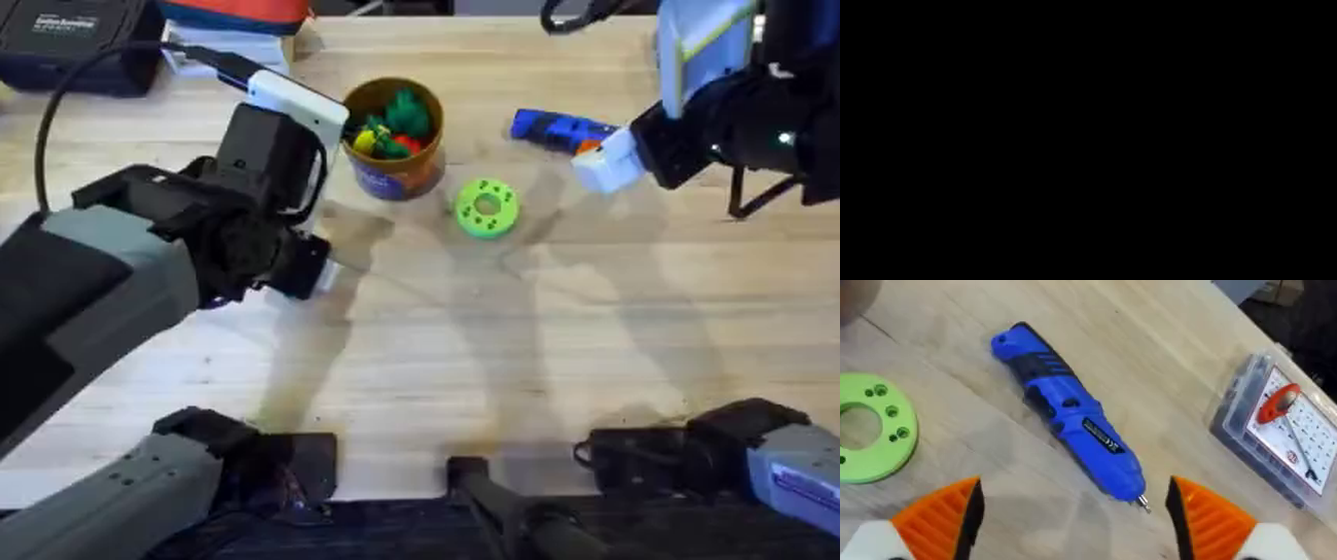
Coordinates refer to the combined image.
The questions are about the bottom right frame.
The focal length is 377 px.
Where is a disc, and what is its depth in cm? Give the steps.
Location: (852, 427)
Edge pixels: (852, 373), (852, 482)
Apparent size = 482 - 373 = 109 px
True size ≈ 8.6 cm
Depth = focal length × true size / apparent size = 377 × 8.6 / 109 = 29.7 cm
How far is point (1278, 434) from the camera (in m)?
0.45
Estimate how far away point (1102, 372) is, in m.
0.41
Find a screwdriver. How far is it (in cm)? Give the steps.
Location: (1070, 408)
Edge pixels: (1003, 332), (1146, 504)
Apparent size = √((1146 - 1003)² + (504 - 332)²) = 224 px
True size ≈ 22.6 cm
Depth = focal length × true size / apparent size = 377 × 22.6 / 224 = 38.0 cm
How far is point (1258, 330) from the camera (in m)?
0.52
